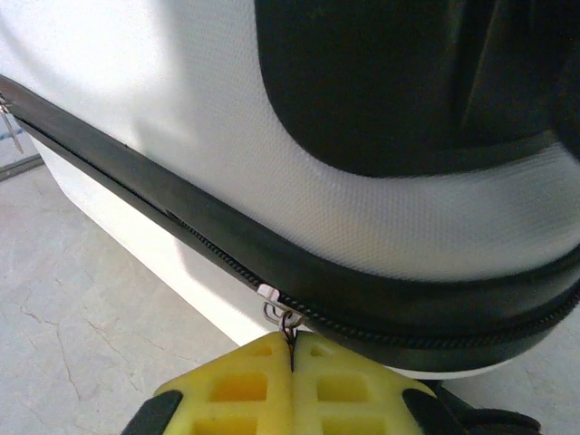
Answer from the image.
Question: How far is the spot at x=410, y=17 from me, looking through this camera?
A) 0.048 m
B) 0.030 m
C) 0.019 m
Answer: A

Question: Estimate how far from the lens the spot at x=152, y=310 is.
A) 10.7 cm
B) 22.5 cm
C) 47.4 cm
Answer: B

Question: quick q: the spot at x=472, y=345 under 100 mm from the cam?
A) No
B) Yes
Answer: B

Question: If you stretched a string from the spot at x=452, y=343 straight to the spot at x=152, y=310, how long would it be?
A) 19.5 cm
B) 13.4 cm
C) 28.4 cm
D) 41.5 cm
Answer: A

